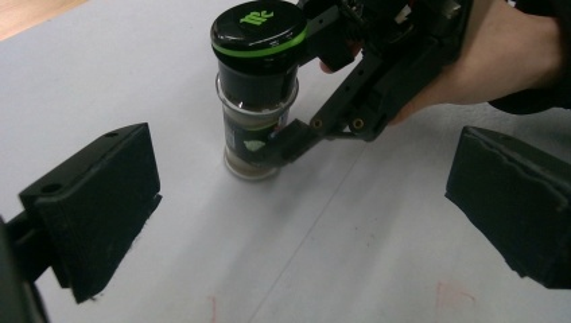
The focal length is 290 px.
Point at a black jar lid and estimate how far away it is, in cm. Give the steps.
Position in the image: (259, 30)
Endpoints: (212, 29), (305, 29)
Size in the image = 305 − 212 = 93 px
Physical size ≈ 3.9 cm
Distance = focal length × physical size / size in the image = 290 × 3.9 / 93 = 12.2 cm
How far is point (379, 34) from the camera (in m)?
0.138
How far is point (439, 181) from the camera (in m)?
0.223
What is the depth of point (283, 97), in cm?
14.0
